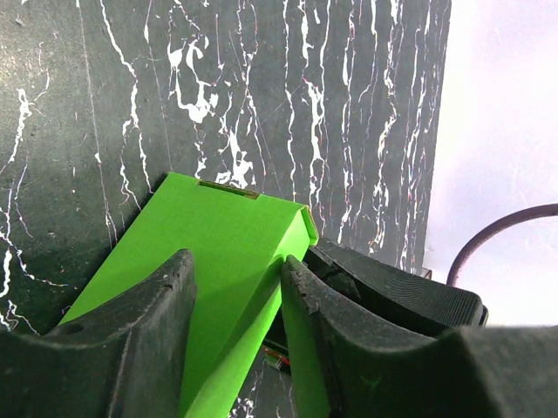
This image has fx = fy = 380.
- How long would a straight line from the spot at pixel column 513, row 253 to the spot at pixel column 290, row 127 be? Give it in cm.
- about 54.1 centimeters
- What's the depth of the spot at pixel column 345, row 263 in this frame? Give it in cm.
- about 18.5 centimeters
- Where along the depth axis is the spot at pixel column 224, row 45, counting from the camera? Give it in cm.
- about 21.4 centimeters
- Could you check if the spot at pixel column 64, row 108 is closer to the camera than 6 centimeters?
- nope
